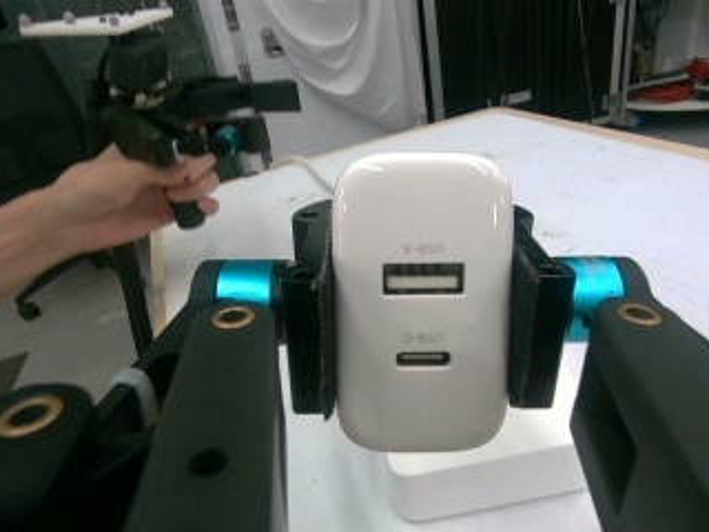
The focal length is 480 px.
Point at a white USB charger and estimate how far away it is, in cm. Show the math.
Position in the image: (422, 300)
Opposite edges: (423, 154), (423, 451)
Span in pixels = 451 - 154 = 297 px
Actual span ≈ 5.9 cm
Distance = focal length · actual span / span in pixels = 480 · 5.9 / 297 = 9.5 cm
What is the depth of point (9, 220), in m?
0.342
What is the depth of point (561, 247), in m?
0.361
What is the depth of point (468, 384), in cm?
9.6
